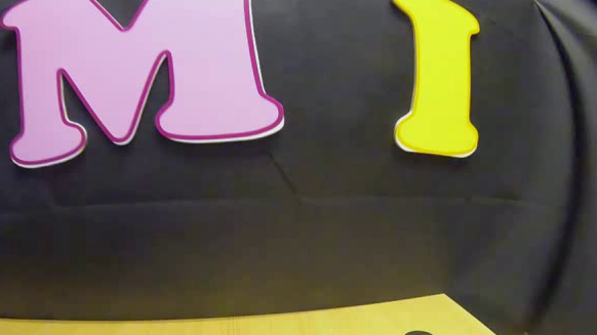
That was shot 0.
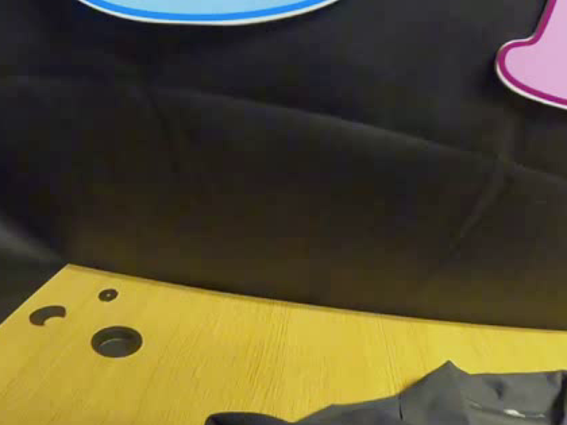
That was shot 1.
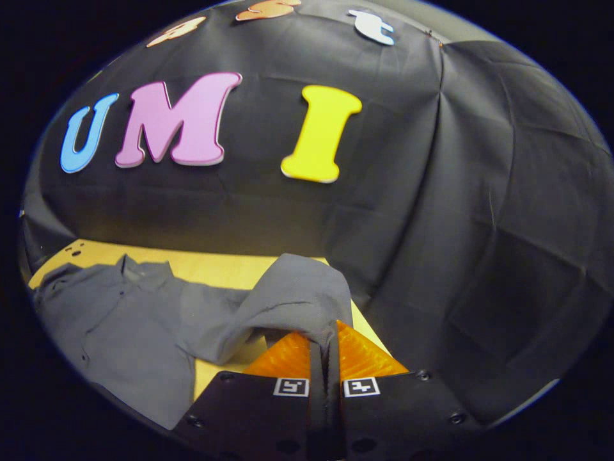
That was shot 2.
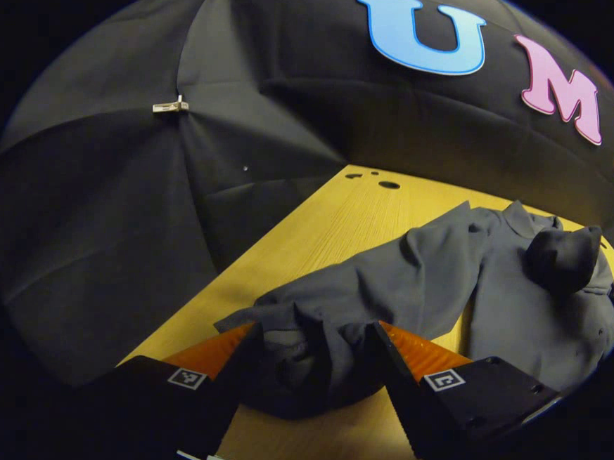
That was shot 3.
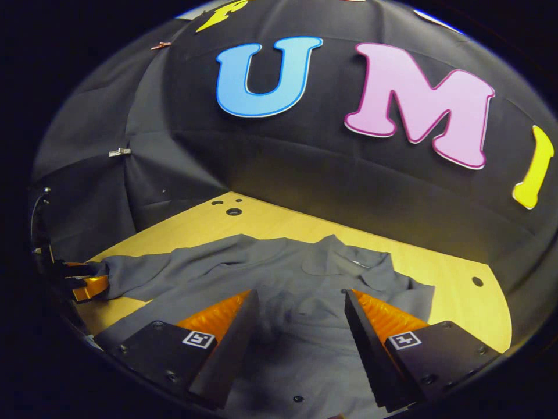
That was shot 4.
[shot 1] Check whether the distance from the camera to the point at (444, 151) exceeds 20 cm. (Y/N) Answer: Y
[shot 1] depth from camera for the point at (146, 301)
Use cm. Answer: 49.3
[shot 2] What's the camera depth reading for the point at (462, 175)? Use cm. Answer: 44.3
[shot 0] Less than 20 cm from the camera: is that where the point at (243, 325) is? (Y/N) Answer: N
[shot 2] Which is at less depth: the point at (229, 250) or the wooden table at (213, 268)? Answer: wooden table at (213, 268)
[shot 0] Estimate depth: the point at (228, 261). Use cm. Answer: 43.8
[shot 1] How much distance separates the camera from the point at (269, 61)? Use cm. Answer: 33.7
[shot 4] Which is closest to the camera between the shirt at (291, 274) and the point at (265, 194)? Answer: shirt at (291, 274)
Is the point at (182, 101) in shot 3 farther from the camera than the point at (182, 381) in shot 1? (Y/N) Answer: Y
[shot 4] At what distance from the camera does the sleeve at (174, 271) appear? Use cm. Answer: 30.0
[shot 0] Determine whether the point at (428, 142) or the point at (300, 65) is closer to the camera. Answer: point at (300, 65)
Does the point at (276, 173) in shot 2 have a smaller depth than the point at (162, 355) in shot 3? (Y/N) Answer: N
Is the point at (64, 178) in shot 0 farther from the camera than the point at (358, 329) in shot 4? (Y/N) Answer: Y
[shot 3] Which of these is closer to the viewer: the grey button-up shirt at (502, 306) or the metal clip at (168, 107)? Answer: grey button-up shirt
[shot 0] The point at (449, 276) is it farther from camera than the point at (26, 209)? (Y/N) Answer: Y
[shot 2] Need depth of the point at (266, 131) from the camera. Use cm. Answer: 45.5
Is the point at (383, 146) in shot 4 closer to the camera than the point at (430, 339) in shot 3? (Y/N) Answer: N
